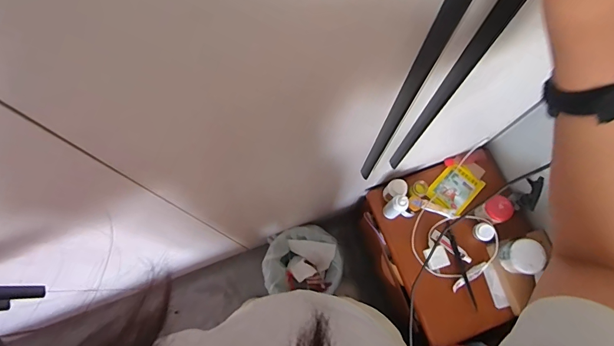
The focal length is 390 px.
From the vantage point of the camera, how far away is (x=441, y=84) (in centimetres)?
55.1

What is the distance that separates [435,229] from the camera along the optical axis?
3.616 feet

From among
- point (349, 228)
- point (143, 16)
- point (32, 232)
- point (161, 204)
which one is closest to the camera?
point (143, 16)

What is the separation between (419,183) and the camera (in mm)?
1080

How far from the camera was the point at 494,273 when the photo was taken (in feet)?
3.35

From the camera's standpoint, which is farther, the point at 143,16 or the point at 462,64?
the point at 462,64

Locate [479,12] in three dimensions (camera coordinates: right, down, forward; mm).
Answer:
(181, -168, 406)

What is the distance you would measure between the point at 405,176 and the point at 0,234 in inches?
35.91

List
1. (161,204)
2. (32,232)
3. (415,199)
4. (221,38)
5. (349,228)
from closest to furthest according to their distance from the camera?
(221,38)
(32,232)
(161,204)
(415,199)
(349,228)

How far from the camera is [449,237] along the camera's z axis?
3.583ft

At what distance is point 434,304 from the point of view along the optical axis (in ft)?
3.45

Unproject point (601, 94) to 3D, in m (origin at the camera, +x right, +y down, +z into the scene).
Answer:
(0.211, -0.056, 0.277)

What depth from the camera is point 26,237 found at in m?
0.54

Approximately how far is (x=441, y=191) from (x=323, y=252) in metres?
0.45

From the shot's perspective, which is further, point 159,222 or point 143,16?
point 159,222

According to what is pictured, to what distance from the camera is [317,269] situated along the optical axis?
1.32 m

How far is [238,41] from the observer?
0.40 meters

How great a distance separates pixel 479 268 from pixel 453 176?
0.27 meters

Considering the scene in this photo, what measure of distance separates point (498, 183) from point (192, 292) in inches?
45.18

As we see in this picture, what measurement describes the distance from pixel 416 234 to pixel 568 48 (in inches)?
33.13

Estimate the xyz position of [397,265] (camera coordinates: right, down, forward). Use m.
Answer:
(0.259, 0.265, 1.108)

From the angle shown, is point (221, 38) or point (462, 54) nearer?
point (221, 38)

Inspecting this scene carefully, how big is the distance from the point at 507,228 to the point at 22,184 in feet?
3.40
